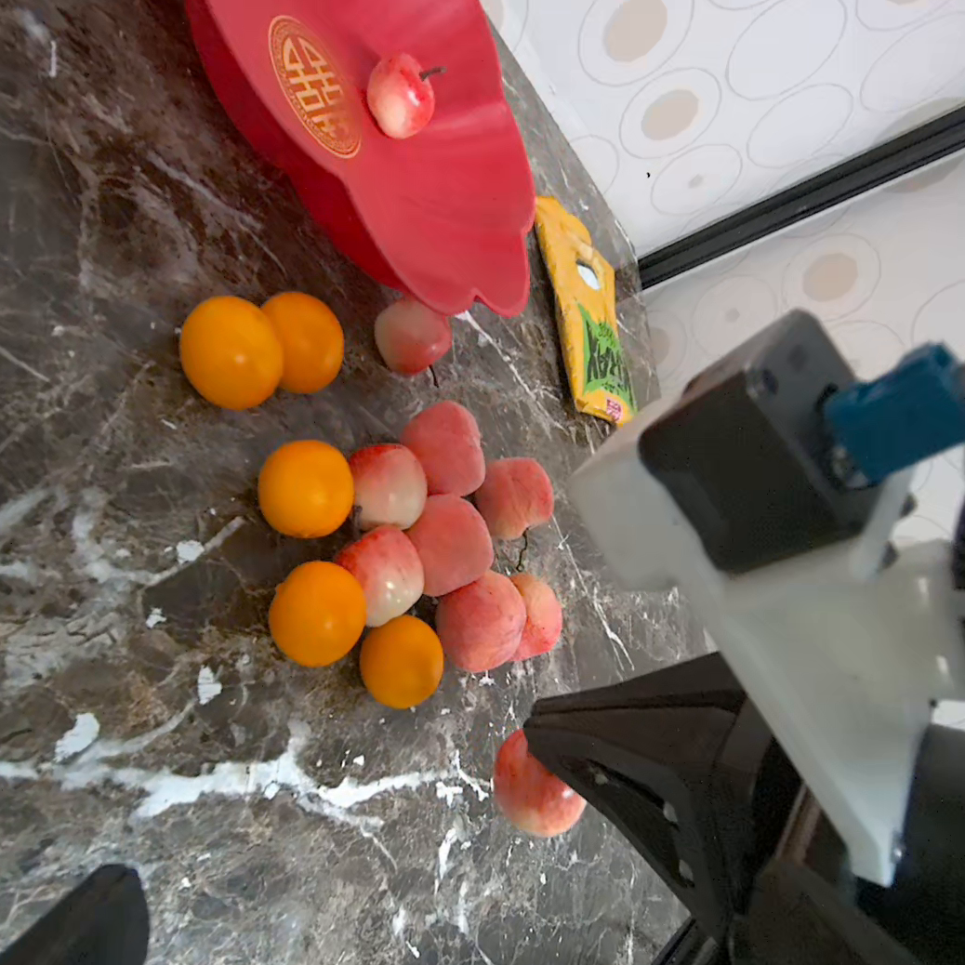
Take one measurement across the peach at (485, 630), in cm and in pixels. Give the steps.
Physical size: about 3.7 cm
Edges: (465, 585), (501, 664)
Apparent size = sqrt((501 - 465)^2 + (664 - 585)^2) = 87 px
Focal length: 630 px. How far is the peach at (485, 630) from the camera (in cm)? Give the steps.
Distance = focal length * physical size / apparent size = 630 * 3.7 / 87 = 26.8 cm
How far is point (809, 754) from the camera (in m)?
0.11
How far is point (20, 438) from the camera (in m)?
0.16
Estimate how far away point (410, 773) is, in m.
0.26
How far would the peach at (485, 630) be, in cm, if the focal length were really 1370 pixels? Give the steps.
Distance = focal length * physical size / apparent size = 1370 * 3.7 / 87 = 58.3 cm
